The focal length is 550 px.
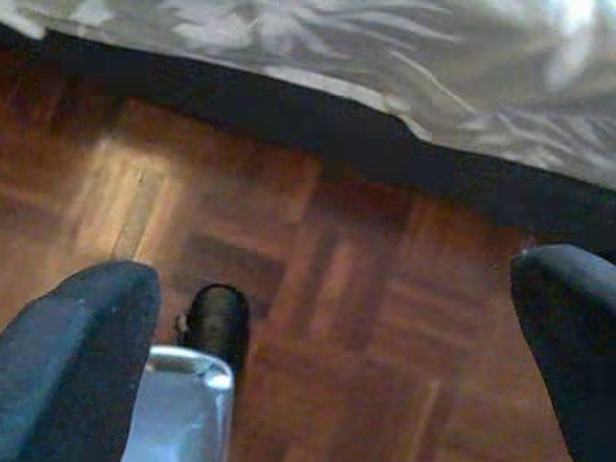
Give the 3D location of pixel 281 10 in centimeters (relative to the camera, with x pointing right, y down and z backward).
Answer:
(-1.9, -15.0, -37.5)

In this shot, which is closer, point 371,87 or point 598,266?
point 598,266

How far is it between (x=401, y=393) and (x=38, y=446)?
65.6 centimetres

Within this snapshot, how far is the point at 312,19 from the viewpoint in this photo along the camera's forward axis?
37.5 cm

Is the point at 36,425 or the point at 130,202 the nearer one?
the point at 36,425

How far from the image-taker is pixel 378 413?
67.1cm

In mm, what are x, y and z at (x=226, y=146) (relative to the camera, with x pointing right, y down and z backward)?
(-101, -102, -673)

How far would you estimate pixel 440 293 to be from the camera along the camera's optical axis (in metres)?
0.680

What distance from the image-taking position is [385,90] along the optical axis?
0.429 meters

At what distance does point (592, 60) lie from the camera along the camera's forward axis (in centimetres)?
32.1

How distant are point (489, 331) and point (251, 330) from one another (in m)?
0.300

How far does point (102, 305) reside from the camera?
0.253ft

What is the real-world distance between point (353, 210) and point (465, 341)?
21.7cm

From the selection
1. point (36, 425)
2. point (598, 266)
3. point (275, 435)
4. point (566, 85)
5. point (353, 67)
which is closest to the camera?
point (36, 425)

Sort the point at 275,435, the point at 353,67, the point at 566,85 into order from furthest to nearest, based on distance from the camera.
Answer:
the point at 275,435 → the point at 353,67 → the point at 566,85

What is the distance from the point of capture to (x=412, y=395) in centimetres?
67.5

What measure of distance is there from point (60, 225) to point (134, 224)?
86mm

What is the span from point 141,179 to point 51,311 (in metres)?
0.623

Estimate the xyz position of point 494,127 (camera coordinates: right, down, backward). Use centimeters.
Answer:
(14.3, -8.0, -42.2)

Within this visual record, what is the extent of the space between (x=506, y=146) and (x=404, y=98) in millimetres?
94

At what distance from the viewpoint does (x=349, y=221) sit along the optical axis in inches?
26.68

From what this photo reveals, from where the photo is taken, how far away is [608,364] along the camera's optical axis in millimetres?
73

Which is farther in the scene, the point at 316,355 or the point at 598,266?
the point at 316,355
